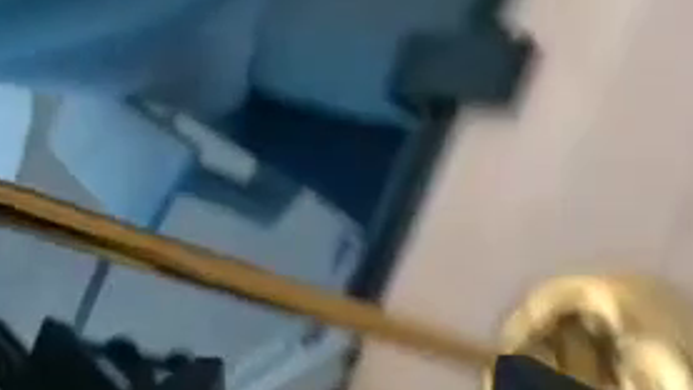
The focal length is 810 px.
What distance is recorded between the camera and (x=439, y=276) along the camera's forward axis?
0.871 feet

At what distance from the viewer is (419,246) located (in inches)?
10.85

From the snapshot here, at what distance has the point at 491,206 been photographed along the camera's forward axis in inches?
10.23

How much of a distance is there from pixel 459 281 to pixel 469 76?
0.069 m

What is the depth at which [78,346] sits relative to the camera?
0.419 metres

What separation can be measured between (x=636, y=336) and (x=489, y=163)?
76 mm

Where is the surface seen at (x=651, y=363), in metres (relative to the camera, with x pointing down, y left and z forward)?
(0.042, -0.075, 0.206)

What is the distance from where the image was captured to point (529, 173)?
25.4 centimetres

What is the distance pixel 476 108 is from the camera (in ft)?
0.905

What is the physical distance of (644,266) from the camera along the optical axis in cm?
22.0

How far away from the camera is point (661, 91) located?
0.234 metres

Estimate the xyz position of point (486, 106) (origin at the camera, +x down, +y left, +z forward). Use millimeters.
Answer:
(-28, -45, 271)

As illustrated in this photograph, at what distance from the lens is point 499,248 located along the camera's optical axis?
0.253m

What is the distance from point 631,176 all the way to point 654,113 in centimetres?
1.8

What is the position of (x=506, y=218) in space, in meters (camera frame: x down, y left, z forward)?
(0.008, -0.048, 0.255)

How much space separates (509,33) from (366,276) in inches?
3.71
